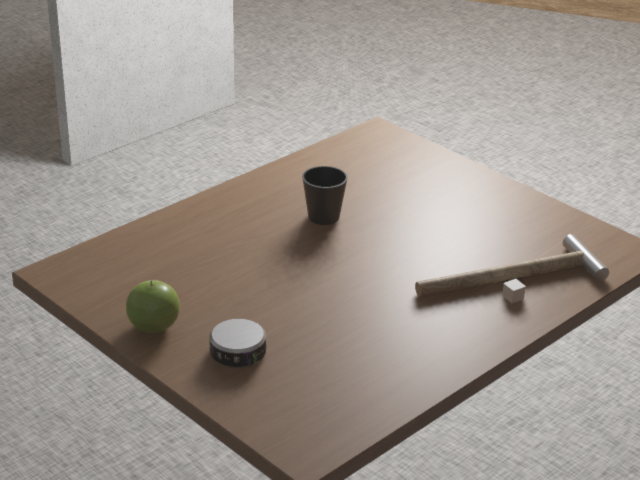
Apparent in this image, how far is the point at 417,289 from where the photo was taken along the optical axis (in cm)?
208.1

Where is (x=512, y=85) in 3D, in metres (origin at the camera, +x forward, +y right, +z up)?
(4.357, 0.650, 0.522)

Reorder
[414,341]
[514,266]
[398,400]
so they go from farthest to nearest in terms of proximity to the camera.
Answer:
1. [514,266]
2. [414,341]
3. [398,400]

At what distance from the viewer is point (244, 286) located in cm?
209.9

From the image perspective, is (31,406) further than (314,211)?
Yes

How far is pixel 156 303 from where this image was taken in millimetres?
1940

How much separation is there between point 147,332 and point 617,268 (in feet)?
2.606

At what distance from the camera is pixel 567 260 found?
84.53 inches

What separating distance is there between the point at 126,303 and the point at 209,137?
6.771ft

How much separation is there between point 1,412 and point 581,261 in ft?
4.517

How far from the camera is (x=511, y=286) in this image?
207.0cm

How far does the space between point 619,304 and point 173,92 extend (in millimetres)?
1538

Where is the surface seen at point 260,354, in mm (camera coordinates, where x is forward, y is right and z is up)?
(1919, -89, -170)

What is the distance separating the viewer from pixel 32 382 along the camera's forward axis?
9.642 feet

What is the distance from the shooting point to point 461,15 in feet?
16.020

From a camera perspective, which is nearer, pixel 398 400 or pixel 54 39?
pixel 398 400

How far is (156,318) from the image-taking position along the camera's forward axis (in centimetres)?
194.2
